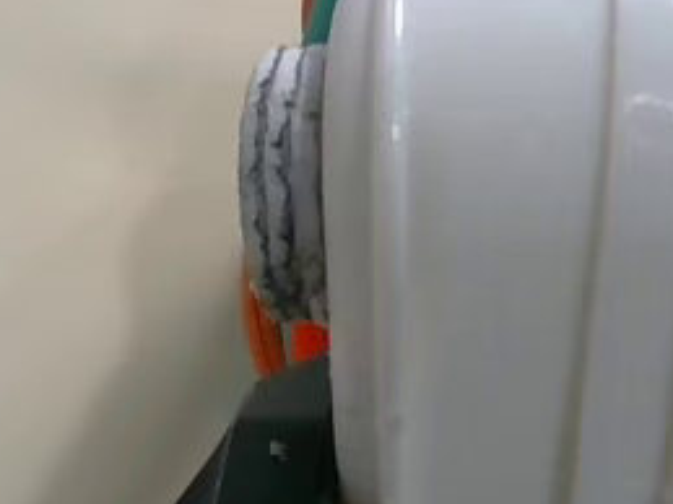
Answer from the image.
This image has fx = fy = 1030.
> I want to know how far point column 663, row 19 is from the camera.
About 2.4 inches from the camera.
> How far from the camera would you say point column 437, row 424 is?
About 2.4 inches from the camera.
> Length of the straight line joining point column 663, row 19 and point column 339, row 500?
Estimated: 1.4 inches.
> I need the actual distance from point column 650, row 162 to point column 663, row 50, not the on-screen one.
Best guess: 0.3 inches.
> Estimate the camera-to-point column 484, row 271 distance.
The depth is 2.4 inches.
